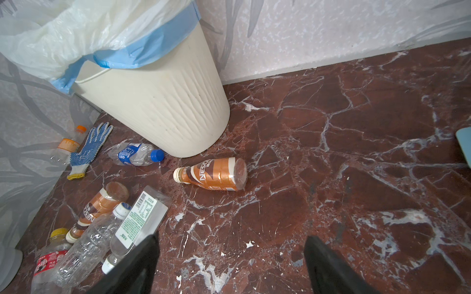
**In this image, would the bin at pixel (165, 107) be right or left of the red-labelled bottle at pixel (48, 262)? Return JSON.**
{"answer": "right"}

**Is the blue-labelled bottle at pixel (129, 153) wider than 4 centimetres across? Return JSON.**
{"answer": true}

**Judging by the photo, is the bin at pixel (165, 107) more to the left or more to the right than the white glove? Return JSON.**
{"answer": "right"}

